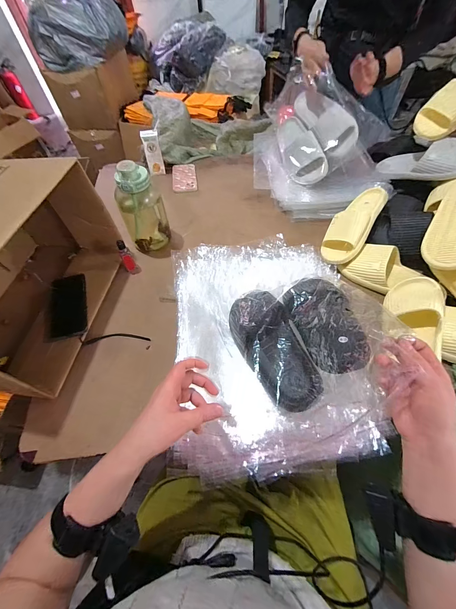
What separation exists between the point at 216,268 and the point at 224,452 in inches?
15.10

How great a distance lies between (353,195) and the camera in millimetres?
793

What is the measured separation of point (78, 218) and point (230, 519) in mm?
756

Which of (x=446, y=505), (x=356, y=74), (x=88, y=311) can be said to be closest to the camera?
(x=446, y=505)

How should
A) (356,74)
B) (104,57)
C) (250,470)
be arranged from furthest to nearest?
(104,57) → (356,74) → (250,470)

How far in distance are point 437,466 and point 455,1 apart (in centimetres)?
123.1

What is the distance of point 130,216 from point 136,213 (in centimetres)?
2.3

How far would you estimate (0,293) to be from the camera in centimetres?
67.5

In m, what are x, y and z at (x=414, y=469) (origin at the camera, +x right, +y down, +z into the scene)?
(0.220, 0.194, 0.309)

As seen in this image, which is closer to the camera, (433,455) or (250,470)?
(433,455)

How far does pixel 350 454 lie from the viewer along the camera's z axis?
16.77 inches

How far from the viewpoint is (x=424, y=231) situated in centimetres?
62.6

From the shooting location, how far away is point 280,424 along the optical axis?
0.428 meters

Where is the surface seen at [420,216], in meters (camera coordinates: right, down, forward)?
(0.488, -0.223, 0.662)

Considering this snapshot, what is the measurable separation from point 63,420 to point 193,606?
0.378 m

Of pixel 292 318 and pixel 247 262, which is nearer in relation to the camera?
pixel 292 318

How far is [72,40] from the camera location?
1.702 m

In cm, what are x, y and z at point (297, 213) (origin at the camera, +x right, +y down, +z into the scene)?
(21.0, -27.7, 79.5)

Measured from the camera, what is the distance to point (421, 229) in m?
0.638

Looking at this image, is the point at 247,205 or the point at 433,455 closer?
the point at 433,455

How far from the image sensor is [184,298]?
58.1 centimetres

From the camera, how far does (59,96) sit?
1.877m

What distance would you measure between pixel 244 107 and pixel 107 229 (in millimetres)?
2104
